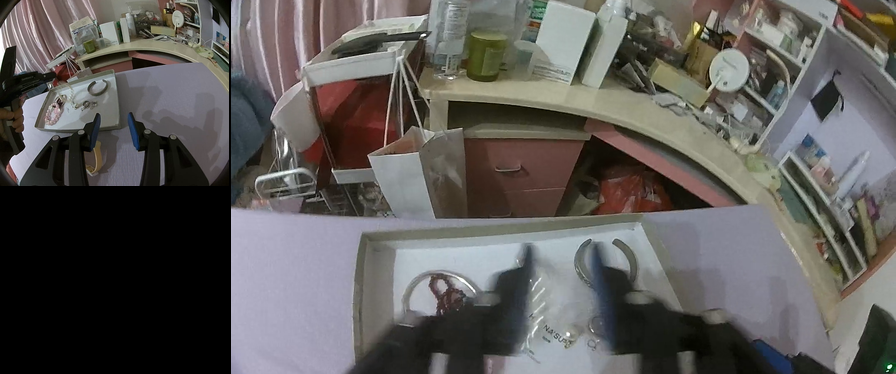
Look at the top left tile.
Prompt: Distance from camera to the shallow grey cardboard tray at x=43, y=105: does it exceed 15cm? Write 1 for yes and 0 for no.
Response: 1

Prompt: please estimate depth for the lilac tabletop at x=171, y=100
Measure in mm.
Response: approx. 184mm

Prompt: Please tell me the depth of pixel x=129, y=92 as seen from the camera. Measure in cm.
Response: approx. 23.6cm

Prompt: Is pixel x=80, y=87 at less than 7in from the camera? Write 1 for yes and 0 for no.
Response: 0

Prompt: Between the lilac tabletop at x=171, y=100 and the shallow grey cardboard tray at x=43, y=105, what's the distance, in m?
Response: approx. 0.431m

